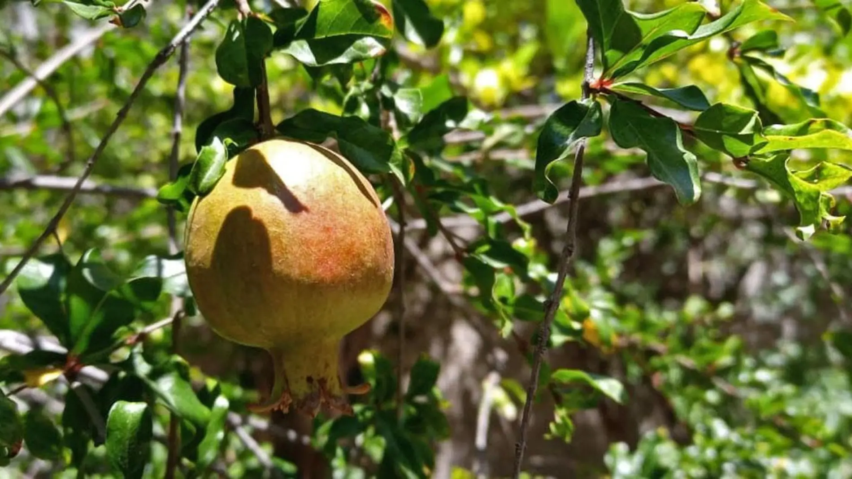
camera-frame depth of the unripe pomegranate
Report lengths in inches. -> 14.9
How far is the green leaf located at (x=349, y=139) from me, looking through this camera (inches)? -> 17.3
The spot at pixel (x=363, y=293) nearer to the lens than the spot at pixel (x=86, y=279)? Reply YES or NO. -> YES
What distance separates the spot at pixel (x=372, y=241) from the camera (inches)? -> 15.6
